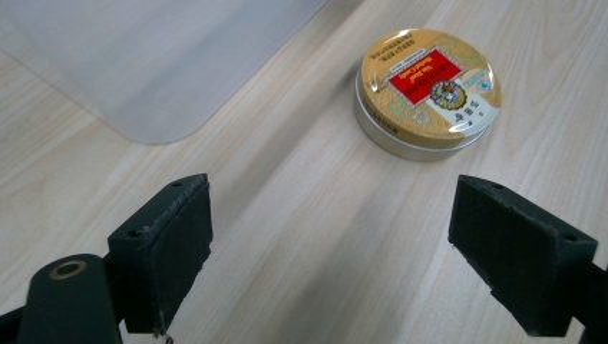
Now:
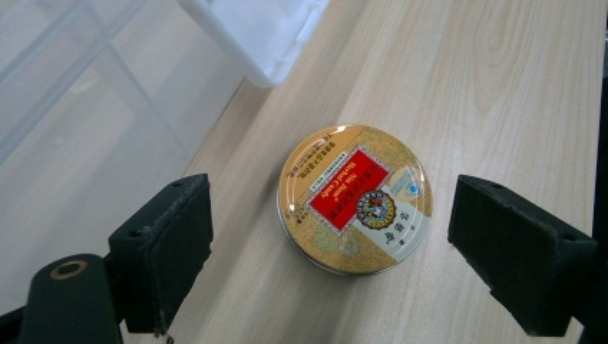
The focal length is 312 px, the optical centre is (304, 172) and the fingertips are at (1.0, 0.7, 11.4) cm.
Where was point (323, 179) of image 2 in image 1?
[402, 65]
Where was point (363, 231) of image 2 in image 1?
[435, 108]
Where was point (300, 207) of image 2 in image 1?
[379, 81]
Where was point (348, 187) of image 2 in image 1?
[424, 74]
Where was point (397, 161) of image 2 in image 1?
[471, 63]
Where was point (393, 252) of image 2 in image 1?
[461, 129]
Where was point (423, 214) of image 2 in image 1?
[492, 105]
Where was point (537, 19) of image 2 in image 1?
out of view
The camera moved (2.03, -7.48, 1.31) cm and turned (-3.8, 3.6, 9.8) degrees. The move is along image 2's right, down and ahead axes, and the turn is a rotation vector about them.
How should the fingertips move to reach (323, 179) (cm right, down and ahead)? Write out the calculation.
Same point in image 1: (402, 65)
Lens distortion: small
Corrected for the turn = (402, 65) rotated by (3.8, -3.6, -9.8) degrees = (362, 30)
Parallax in y = 30 − 179 = -149 px
Pixels from centre = 30 − 172 = -142 px
Depth = (focal length × move down − pixels from centre × move ahead) / parallax = (312 × (-7.48) − (-142) × 1.31) / (-149) = (-2333.76 − (-186.02)) / (-149) = -2147.74 / (-149) = 14.4 cm
Right of the camera = (x − centre x) × depth / focal length = (323 − 304) × 14.4 / 312 = 0.9 cm
Down from the camera = (y − centre y) × depth / focal length = (179 − 172) × 14.4 / 312 = 0.3 cm
Offset = (right, down, depth) − fingertips = (0.9, 0.3, 14.4) − (1.0, 0.7, 11.4) = (-0.1, -0.4, 3.0) cm
Would the fingertips close on that exact spot? no
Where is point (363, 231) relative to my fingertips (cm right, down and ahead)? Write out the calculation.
Same point in image 1: (435, 108)
Lens distortion: small
Corrected for the turn = (435, 108) rotated by (3.8, -3.6, -9.8) degrees = (400, 68)
Parallax in y = 68 − 231 = -163 px
Pixels from centre = 68 − 172 = -104 px
Depth = (focal length × move down − pixels from centre × move ahead) / parallax = (312 × (-7.48) − (-104) × 1.31) / (-163) = (-2333.76 − (-136.24)) / (-163) = -2197.52 / (-163) = 13.5 cm
Right of the camera = (x − centre x) × depth / focal length = (363 − 304) × 13.5 / 312 = 2.6 cm
Down from the camera = (y − centre y) × depth / focal length = (231 − 172) × 13.5 / 312 = 2.6 cm
Offset = (right, down, depth) − fingertips = (2.6, 2.6, 13.5) − (1.0, 0.7, 11.4) = (1.6, 1.9, 2.1) cm
Would the fingertips close on that exact spot? no
